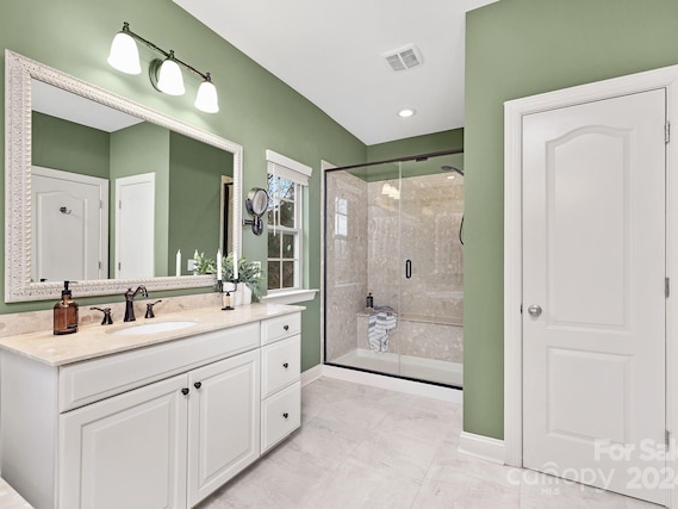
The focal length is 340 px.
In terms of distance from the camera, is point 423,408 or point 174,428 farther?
point 423,408

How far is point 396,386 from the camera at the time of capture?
3.10m

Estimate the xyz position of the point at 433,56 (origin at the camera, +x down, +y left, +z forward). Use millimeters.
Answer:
(-1493, -709, 2546)

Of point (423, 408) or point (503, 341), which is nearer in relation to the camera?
point (503, 341)

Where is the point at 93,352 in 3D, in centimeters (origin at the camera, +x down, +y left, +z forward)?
(34, 85, 116)

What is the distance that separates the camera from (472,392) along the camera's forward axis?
210 centimetres

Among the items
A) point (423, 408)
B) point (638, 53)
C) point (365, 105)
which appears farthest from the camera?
point (365, 105)

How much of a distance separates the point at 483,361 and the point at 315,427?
1.24m

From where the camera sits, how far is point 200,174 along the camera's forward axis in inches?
86.0

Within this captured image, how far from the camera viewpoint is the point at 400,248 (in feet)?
12.7

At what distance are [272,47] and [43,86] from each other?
1.48 m

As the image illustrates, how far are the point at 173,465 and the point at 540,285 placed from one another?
2.04 meters

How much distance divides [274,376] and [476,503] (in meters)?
1.23

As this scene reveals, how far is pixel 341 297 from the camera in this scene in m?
3.85

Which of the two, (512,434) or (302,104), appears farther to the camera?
(302,104)

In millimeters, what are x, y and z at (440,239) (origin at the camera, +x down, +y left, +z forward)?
(-172, -1126, 3755)

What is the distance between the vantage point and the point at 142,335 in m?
1.43

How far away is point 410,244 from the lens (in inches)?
150

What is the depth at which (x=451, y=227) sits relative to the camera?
12.1ft

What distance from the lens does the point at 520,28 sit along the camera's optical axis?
78.2 inches

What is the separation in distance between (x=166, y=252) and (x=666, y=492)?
287 cm

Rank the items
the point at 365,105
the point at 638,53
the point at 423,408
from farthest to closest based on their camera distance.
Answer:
1. the point at 365,105
2. the point at 423,408
3. the point at 638,53

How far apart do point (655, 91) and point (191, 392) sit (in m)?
2.65
